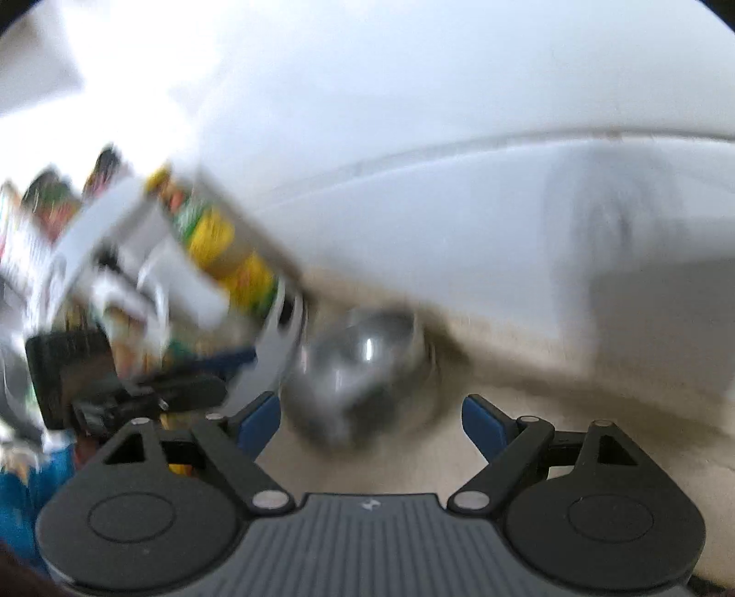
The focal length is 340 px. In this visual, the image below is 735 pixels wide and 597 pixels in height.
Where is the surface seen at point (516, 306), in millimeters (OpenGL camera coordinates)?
(90, 7, -203)

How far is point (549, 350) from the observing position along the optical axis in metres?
0.199

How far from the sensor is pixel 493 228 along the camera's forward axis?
15.8 cm

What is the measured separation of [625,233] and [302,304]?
1.478 ft

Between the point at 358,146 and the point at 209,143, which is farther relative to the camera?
the point at 209,143

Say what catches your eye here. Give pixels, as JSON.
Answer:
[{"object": "white rack", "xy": [137, 256]}]

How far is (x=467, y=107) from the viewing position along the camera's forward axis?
10.7cm

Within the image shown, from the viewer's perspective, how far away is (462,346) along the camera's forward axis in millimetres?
270

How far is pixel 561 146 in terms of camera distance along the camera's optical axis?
95 millimetres

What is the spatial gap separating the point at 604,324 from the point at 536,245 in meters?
0.060

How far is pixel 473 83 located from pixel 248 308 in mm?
392

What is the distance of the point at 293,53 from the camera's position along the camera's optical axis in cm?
13.2

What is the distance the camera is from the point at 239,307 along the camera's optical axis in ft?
1.376

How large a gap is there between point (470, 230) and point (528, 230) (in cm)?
3.7

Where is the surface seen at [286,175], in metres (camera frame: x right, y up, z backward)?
(-0.071, 0.117, -0.259)

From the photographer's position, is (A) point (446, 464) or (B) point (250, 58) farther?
(A) point (446, 464)

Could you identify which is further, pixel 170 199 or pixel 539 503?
pixel 170 199

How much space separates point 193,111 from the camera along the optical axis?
0.847 feet
